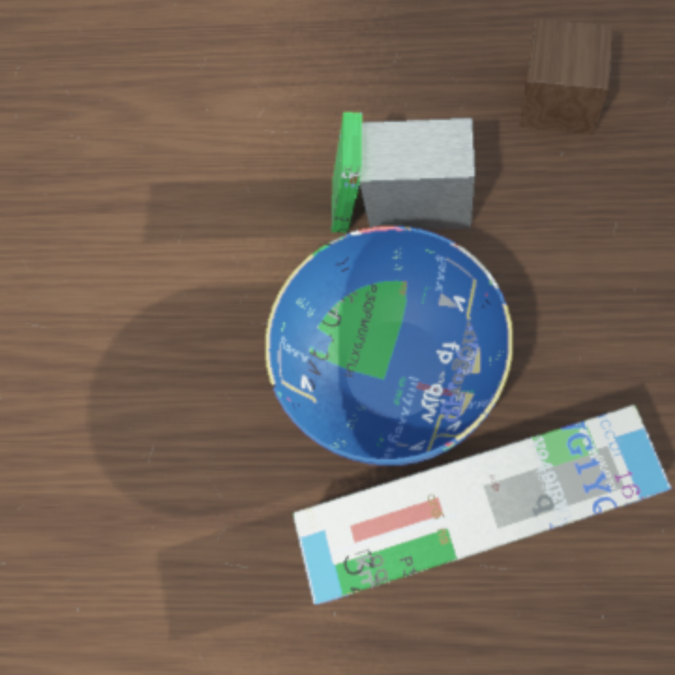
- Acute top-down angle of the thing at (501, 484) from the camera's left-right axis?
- approx. 15°
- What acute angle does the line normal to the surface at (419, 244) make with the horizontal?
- approx. 7°
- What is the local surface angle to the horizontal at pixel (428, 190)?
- approx. 90°
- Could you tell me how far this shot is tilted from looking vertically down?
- approx. 20°
